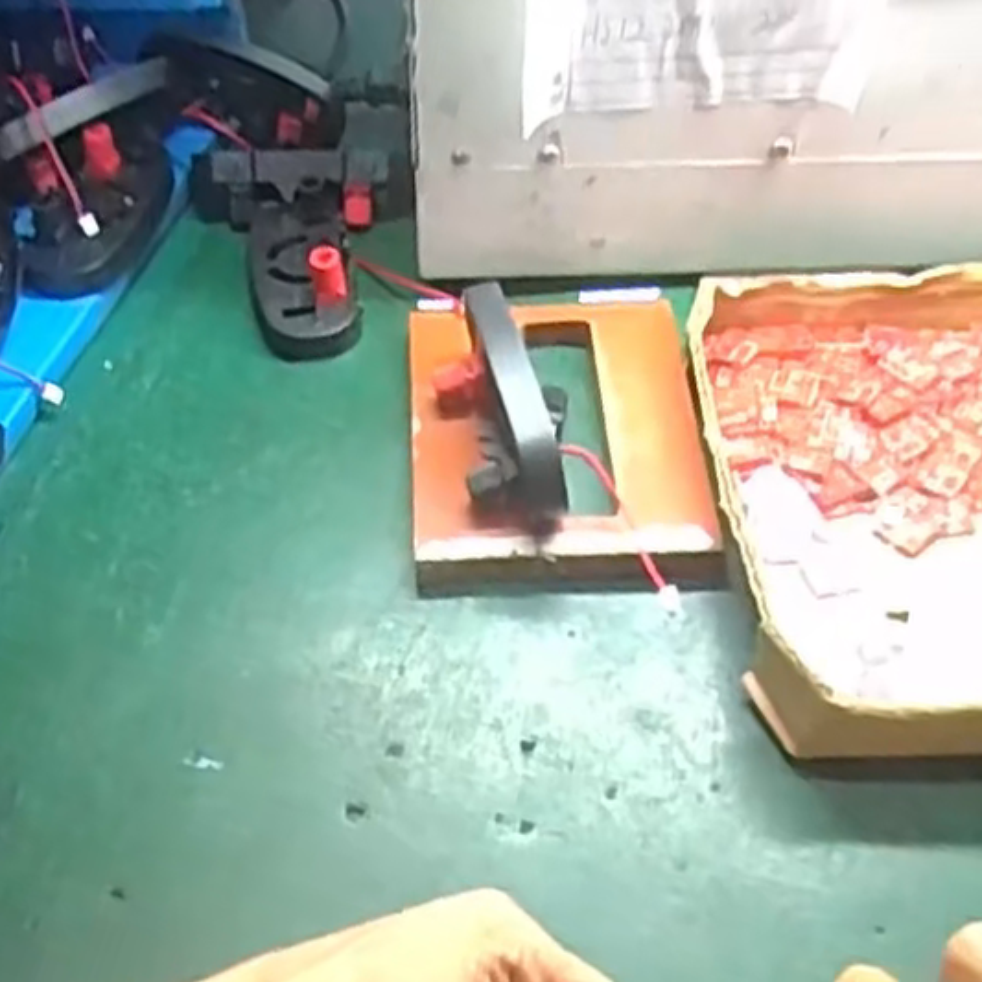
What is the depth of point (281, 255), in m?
0.599
